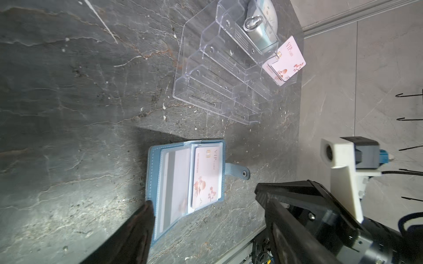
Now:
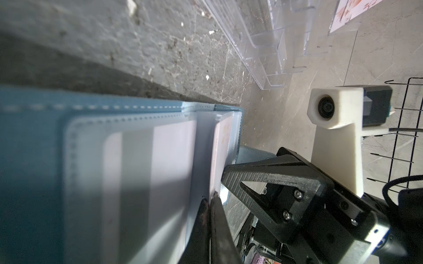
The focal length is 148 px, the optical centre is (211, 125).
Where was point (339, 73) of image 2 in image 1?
[348, 93]
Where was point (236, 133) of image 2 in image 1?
[220, 153]
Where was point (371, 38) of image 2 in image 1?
[372, 59]
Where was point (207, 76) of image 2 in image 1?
[196, 128]
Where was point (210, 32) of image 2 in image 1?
[194, 111]
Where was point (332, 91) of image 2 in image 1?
moved
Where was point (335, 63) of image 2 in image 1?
[342, 85]
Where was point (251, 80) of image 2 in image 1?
[232, 122]
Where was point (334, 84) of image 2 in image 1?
[346, 103]
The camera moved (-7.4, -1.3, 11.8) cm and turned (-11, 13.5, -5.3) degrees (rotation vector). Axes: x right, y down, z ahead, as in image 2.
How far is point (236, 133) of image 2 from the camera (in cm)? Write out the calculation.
In image 1: (220, 153)
Lens distortion: small
With the camera's turn undone = (220, 153) rotated by (11, -13.5, 5.3) degrees = (184, 123)
Shift in x = 184 - 236 = -52 px
Pixels from centre = 184 - 211 = -27 px
Depth = (focal length * move right - pixels from centre * move ahead) / shift = (148 * (-7.4) - (-27) * 11.8) / (-52) = (-1095.2 - (-318.6)) / (-52) = -776.6 / (-52) = 14.9 cm
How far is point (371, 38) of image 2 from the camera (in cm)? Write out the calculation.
In image 1: (372, 59)
Lens distortion: small, but non-square pixels can throw off triangulation
Depth by eye ~ 52.1 cm
